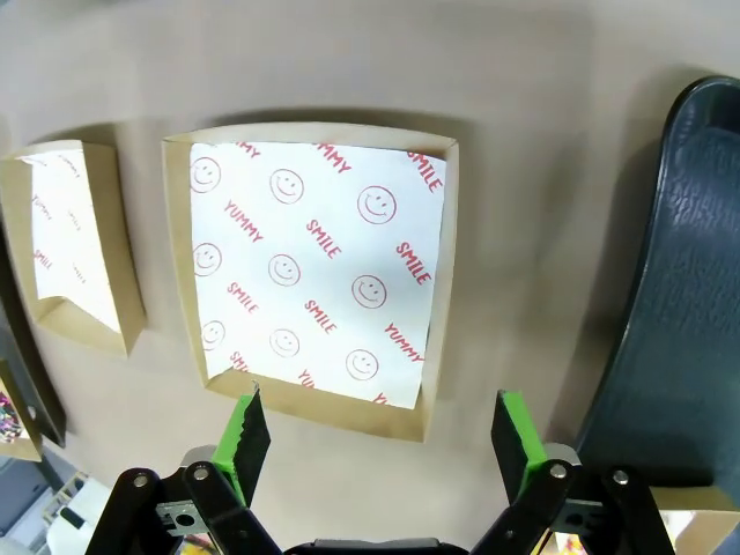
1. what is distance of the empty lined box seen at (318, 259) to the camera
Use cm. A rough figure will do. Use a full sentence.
The empty lined box seen at (318, 259) sits 20 centimeters from the camera.
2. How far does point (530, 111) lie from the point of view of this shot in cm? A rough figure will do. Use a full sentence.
The image puts point (530, 111) at a depth of 15 centimeters.
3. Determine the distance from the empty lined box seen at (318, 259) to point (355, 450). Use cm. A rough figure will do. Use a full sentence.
The distance separating the empty lined box seen at (318, 259) and point (355, 450) is roughly 13 centimeters.
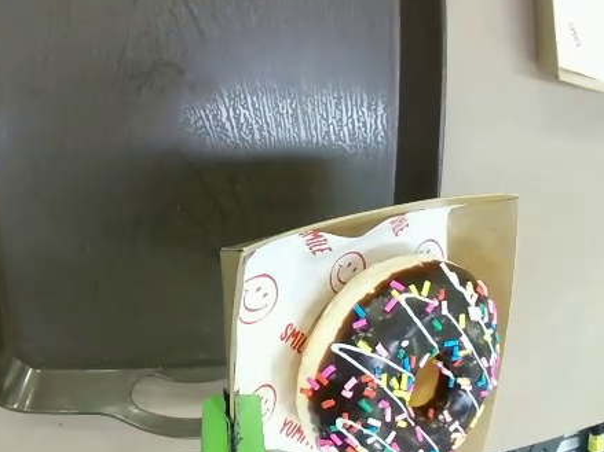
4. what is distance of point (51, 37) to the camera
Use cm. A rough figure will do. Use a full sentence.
Point (51, 37) sits 24 centimeters from the camera.
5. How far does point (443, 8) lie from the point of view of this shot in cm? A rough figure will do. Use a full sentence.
The image puts point (443, 8) at a depth of 26 centimeters.
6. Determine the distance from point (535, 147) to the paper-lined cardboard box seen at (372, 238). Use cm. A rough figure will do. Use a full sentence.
The distance separating point (535, 147) and the paper-lined cardboard box seen at (372, 238) is roughly 22 centimeters.
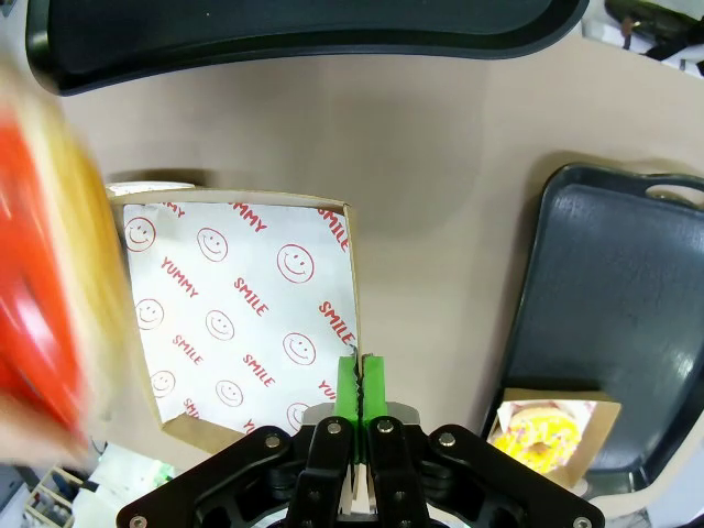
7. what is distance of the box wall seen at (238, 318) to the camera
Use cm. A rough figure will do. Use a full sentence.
The box wall seen at (238, 318) sits 17 centimeters from the camera.
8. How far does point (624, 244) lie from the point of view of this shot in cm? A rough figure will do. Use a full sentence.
The image puts point (624, 244) at a depth of 29 centimeters.
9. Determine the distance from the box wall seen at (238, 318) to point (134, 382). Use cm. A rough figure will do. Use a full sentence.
The distance separating the box wall seen at (238, 318) and point (134, 382) is roughly 41 centimeters.
